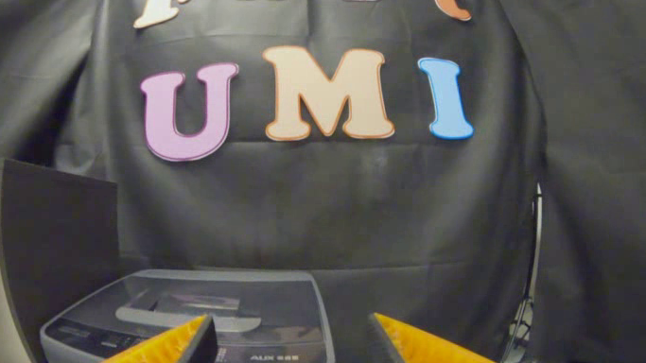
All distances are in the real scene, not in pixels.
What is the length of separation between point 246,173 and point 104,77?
0.582 metres

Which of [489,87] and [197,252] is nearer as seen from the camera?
[197,252]

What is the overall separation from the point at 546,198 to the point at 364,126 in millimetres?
652

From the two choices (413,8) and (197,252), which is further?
(413,8)

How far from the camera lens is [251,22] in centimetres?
77.5

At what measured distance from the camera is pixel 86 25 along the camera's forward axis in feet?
2.197

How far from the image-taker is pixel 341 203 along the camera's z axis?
2.489 feet

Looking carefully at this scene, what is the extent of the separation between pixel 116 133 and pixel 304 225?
60.3 cm

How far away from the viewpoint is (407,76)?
805 mm

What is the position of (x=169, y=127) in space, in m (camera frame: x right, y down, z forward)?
(-0.398, -0.168, 0.731)

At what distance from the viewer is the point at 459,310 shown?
76.6 centimetres

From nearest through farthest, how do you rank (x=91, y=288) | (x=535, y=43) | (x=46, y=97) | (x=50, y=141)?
(x=91, y=288) < (x=46, y=97) < (x=50, y=141) < (x=535, y=43)

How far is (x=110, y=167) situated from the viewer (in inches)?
28.33

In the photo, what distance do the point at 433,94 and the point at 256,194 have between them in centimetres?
57.8

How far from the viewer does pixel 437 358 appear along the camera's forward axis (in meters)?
0.092

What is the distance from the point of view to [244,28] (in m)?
0.770

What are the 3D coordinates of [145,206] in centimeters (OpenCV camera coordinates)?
(-46.9, 7.3, 72.3)

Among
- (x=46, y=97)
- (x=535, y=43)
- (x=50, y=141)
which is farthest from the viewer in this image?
(x=535, y=43)

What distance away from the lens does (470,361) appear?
85 mm

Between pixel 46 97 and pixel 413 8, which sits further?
pixel 413 8

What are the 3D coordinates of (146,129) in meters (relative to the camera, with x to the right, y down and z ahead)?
(-0.473, -0.166, 0.730)

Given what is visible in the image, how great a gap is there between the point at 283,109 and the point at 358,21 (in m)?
0.411

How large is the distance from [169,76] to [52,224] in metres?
0.603
